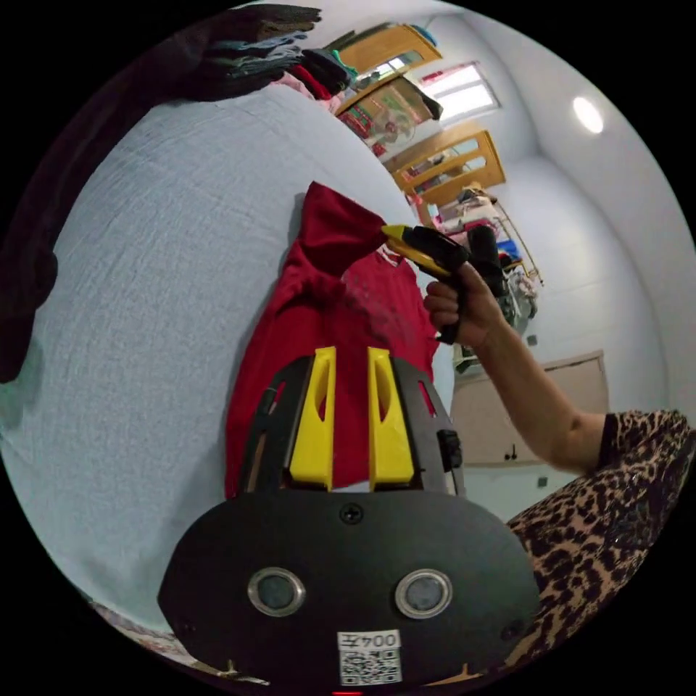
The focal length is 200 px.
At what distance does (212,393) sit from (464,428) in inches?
90.24

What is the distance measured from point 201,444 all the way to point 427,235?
11.22 inches

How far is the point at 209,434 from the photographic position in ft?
0.41

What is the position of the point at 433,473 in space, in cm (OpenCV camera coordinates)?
(2.9, 4.1, 6.1)

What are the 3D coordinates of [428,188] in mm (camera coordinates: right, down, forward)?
(1147, -2472, 2308)

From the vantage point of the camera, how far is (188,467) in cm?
10.6

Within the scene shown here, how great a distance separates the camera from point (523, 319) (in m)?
1.53

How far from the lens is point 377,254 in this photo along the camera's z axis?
1.204 feet

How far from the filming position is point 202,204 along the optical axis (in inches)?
5.38

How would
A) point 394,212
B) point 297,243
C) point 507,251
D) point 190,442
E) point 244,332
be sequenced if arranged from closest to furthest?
point 190,442
point 244,332
point 297,243
point 394,212
point 507,251

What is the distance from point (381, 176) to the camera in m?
0.56

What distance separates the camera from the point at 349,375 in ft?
0.82

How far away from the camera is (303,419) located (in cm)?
7.9

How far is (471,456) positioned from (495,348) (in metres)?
2.15

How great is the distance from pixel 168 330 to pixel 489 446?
236.8cm

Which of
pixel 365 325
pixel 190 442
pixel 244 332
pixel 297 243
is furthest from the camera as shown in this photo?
pixel 365 325

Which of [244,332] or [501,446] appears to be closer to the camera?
[244,332]

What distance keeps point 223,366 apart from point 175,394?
0.04 m

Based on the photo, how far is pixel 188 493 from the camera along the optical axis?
0.327ft

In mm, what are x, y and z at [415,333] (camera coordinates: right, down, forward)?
(134, -46, 418)

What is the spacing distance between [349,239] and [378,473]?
242mm

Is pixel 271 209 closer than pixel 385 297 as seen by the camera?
Yes
